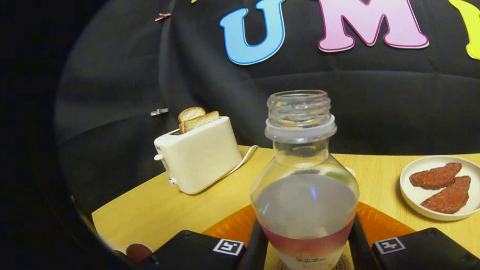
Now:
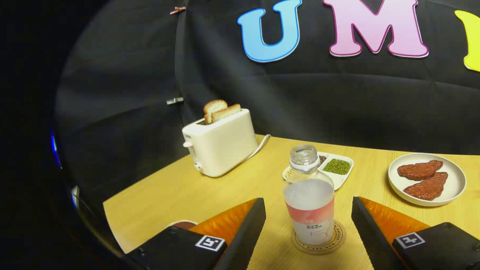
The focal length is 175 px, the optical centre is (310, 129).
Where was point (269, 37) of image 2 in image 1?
[253, 36]
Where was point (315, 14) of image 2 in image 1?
[301, 9]
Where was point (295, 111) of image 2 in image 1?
hidden
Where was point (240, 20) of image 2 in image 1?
[222, 22]
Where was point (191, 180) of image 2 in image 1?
[166, 197]
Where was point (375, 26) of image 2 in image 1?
[367, 17]
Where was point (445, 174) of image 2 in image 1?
[467, 178]
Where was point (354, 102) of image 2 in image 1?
[350, 102]
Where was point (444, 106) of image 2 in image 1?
[451, 101]
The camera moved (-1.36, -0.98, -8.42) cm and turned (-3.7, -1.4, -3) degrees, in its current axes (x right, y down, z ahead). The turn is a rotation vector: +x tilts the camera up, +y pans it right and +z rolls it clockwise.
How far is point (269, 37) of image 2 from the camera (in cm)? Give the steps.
In image 1: (253, 36)
Lens distortion: too large to triangulate
Depth by eye ≈ 58.9 cm
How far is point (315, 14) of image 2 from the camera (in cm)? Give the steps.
In image 1: (301, 9)
Lens distortion: too large to triangulate
Depth by eye ≈ 49.6 cm
